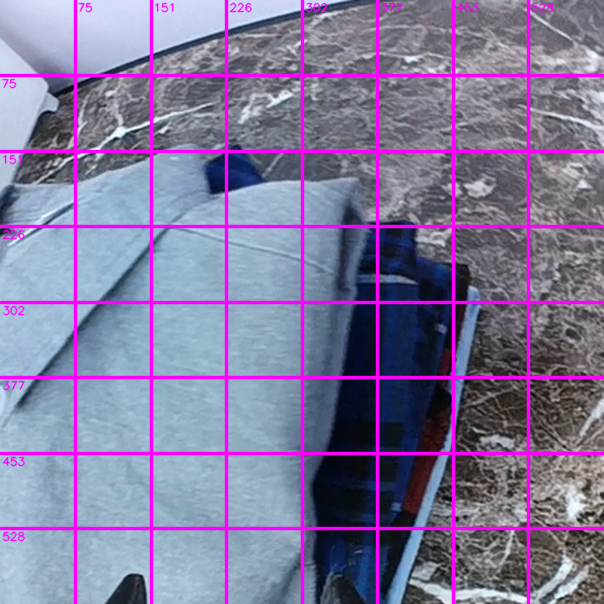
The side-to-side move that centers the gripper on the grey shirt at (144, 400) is 2.7 centimetres left.
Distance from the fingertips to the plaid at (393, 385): 7.7 centimetres.
